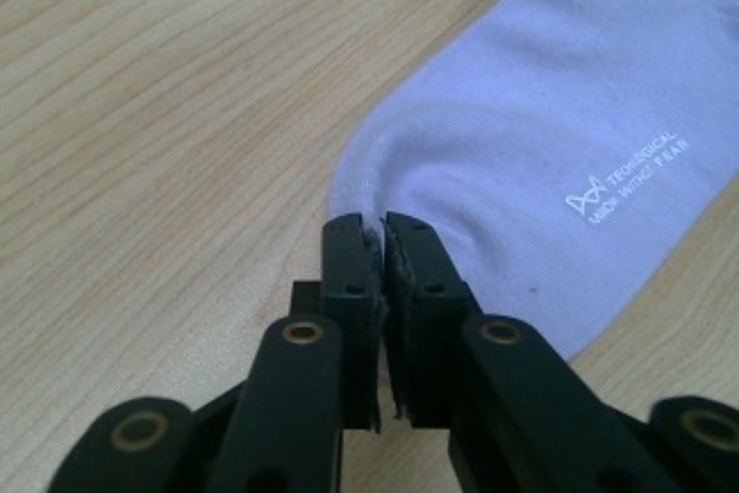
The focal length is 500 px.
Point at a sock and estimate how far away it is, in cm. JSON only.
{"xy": [558, 141], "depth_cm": 13.0}
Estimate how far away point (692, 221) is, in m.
0.130
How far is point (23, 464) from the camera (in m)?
0.110
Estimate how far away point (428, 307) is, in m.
0.075
